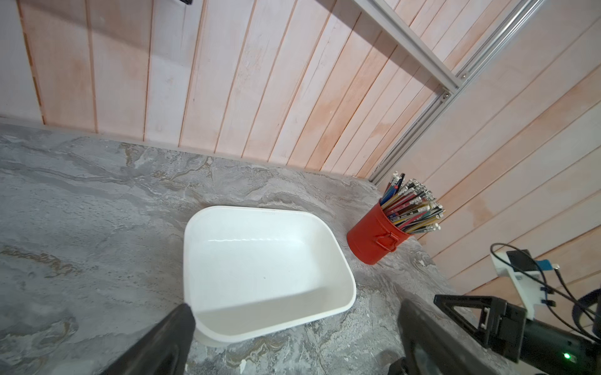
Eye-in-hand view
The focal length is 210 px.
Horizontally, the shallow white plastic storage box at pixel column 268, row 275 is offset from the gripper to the left.
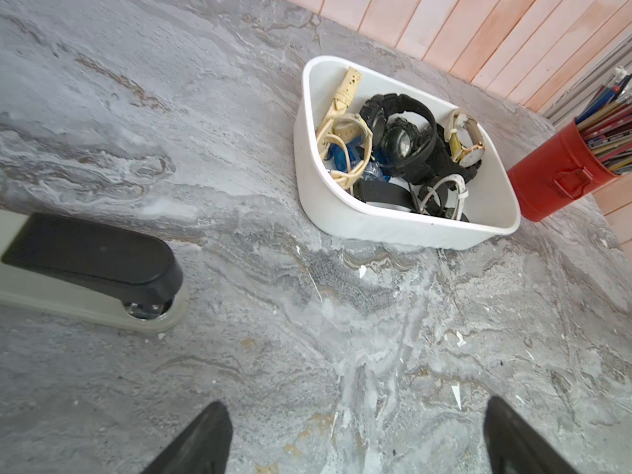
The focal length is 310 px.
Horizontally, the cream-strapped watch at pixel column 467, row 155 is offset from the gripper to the right.
